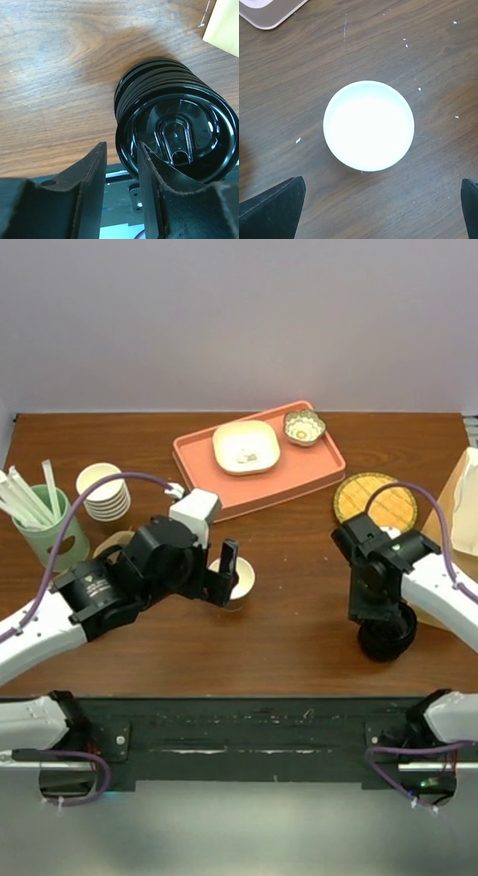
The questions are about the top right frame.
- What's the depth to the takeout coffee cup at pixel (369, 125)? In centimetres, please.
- approximately 26.2 centimetres
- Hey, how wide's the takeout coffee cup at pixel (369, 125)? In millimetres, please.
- approximately 89 millimetres
